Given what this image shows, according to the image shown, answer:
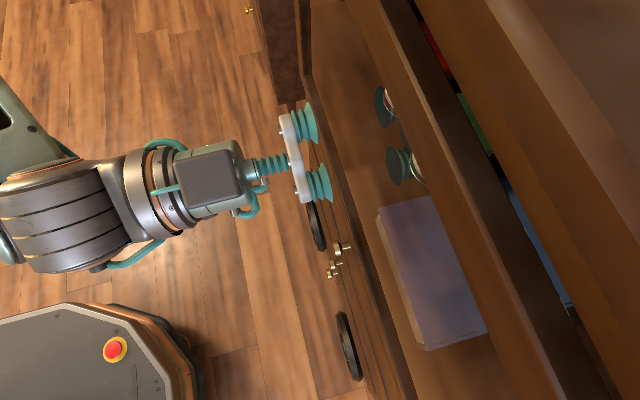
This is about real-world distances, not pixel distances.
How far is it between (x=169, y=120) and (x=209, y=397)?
2.931 ft

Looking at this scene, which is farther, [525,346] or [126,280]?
[126,280]

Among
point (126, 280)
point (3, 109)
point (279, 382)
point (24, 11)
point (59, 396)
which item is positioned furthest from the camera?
point (24, 11)

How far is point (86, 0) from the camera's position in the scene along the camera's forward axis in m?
1.316

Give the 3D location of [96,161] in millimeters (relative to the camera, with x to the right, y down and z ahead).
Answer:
(-159, -27, 221)

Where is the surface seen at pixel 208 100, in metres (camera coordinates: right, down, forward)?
(-0.411, -0.367, 1.143)

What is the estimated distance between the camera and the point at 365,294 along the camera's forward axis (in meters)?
0.391

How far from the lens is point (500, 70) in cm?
7.3

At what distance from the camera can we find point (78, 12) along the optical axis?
129.1cm

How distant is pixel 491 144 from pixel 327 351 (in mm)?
873

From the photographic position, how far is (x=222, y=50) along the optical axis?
4.023 ft

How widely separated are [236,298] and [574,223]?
93.3 cm

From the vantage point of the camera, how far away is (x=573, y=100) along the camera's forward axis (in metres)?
0.060

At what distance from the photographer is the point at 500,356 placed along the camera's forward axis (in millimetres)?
103

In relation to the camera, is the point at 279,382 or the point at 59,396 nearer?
the point at 59,396

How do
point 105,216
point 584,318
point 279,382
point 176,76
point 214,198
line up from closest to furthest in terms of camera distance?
point 584,318, point 214,198, point 105,216, point 279,382, point 176,76

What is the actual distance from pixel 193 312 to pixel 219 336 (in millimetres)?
103

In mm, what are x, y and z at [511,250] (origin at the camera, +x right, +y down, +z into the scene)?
(58, 15, 94)

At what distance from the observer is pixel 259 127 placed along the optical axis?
1.104 metres

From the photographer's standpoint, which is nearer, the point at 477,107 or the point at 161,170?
the point at 477,107

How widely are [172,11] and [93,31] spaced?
321mm

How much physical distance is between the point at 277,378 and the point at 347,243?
611 millimetres

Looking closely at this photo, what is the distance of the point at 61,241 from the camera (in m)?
0.201
